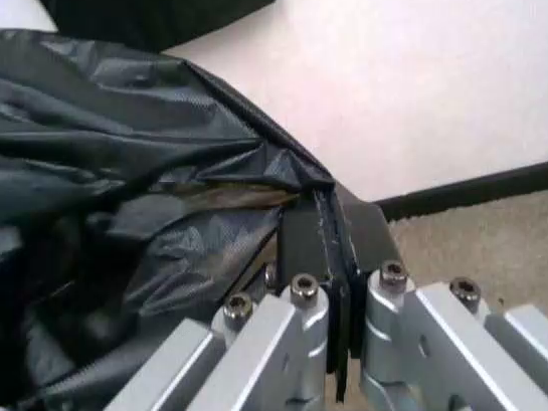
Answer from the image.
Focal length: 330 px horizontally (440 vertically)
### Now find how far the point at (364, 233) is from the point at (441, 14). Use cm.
42.1

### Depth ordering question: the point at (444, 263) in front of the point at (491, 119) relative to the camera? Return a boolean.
false

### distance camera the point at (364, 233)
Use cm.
10.8

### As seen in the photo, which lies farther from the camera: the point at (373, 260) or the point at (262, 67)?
point at (262, 67)

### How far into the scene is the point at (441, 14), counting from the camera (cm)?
42.3

